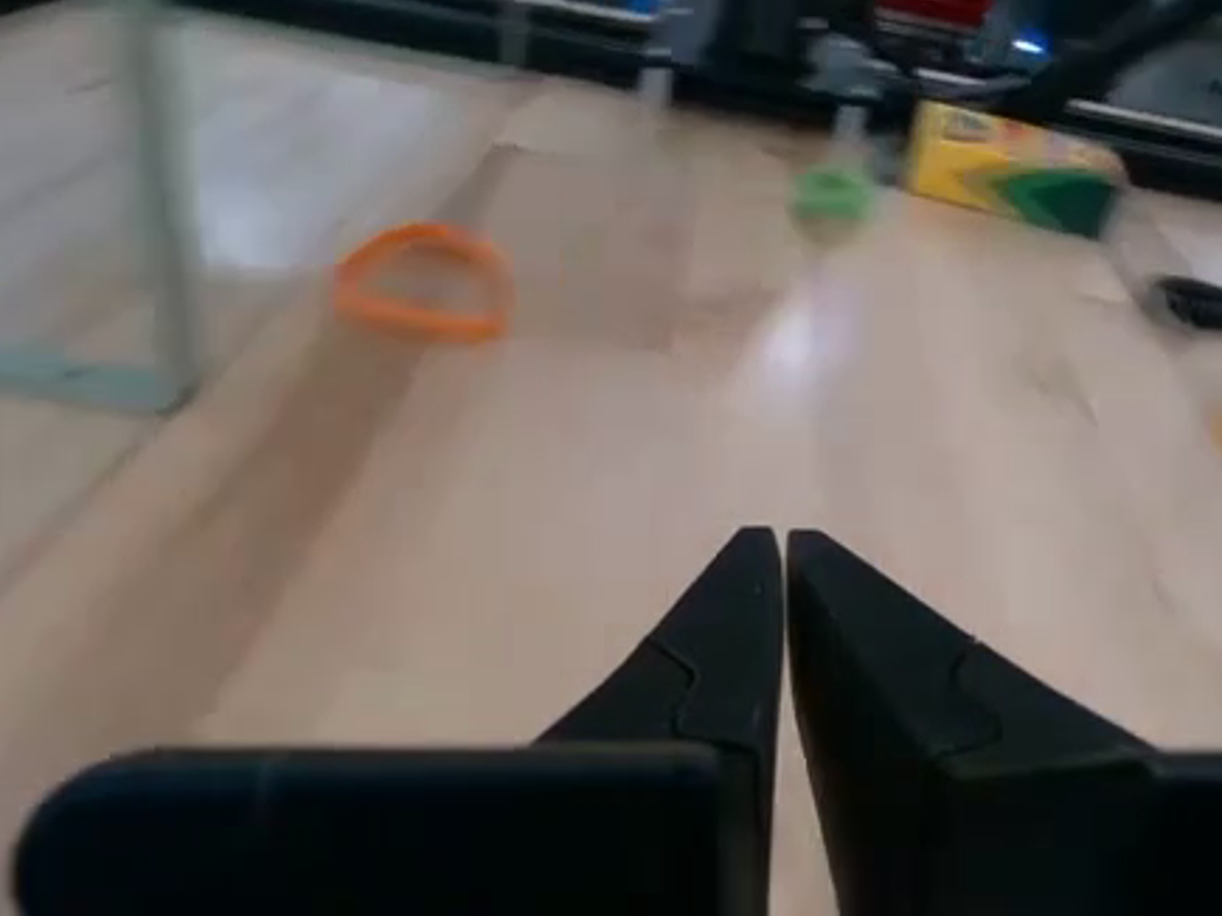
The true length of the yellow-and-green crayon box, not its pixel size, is 95 mm.
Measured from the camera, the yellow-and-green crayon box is 422 mm away.
